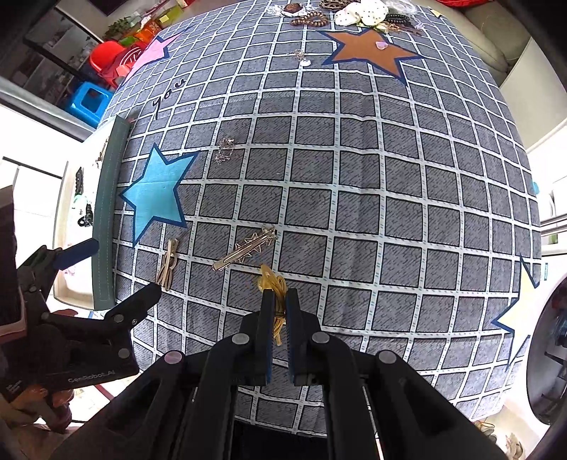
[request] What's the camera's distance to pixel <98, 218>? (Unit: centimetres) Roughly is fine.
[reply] Approximately 21 cm.
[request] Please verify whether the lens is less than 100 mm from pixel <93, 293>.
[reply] No.
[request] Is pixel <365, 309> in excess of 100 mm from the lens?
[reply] Yes.
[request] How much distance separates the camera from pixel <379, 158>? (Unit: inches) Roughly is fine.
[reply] Approximately 7 in.
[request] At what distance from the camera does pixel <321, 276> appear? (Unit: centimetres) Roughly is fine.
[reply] Approximately 17 cm.
